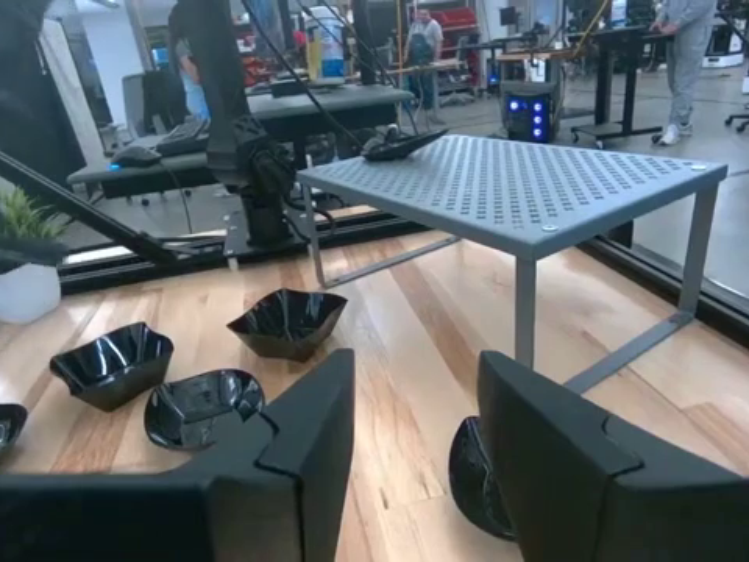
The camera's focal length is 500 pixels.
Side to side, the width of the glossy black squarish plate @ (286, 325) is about 91 mm.
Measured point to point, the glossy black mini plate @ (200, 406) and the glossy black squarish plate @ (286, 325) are 128 mm apart.
